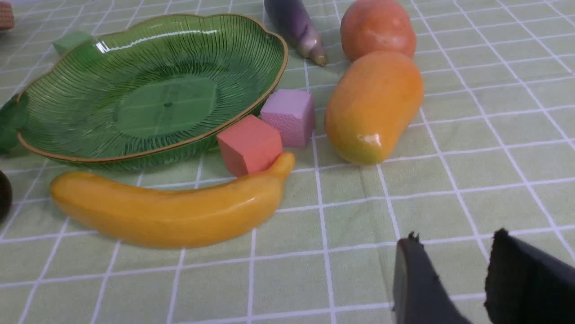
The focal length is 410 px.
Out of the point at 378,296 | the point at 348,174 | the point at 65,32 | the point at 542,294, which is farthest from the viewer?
the point at 65,32

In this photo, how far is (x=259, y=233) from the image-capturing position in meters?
0.280

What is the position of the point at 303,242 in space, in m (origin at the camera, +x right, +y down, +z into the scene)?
(0.005, 0.048, 0.270)

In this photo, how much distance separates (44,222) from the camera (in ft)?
1.027

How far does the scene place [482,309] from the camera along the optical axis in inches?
8.77

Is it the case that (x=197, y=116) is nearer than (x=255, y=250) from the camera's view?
No

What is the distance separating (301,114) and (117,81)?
24.0 centimetres

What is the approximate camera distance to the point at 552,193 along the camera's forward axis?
274mm

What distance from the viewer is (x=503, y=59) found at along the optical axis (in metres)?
0.396

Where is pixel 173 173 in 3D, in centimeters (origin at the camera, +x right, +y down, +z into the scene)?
(-10.1, 0.3, 33.6)

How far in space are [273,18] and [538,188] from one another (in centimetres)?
34.7

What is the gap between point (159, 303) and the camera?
0.822 ft

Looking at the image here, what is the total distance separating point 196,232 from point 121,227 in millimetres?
53

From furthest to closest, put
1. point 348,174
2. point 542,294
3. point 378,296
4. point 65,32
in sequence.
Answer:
point 65,32 → point 348,174 → point 378,296 → point 542,294

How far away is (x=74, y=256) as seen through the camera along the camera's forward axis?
285 millimetres

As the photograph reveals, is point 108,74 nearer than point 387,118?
No

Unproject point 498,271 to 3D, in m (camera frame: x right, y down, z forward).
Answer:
(0.053, 0.027, 0.107)

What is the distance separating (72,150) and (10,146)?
5.5cm

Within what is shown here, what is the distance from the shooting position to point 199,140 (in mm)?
305

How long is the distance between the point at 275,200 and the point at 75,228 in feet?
0.506

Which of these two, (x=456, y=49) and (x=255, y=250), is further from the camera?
(x=456, y=49)

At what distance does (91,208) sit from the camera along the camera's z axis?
0.913 feet
